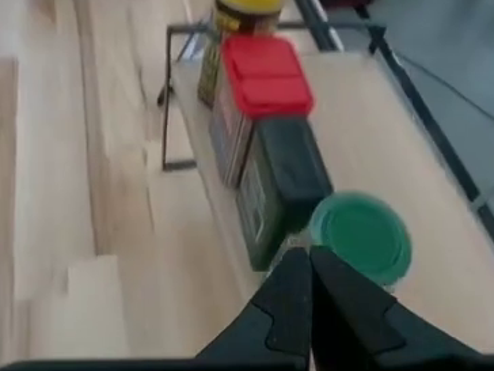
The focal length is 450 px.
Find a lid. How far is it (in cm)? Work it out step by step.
Pixel: (357, 226)
Endpoints: (320, 205), (410, 261)
Apparent span = √((410 - 320)² + (261 - 205)²) = 106 px
Actual span ≈ 4.3 cm
Distance from the camera = focal length · actual span / apparent span = 450 · 4.3 / 106 = 18.3 cm
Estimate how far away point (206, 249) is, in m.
0.447
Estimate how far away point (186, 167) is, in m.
0.495
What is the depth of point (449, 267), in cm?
31.6
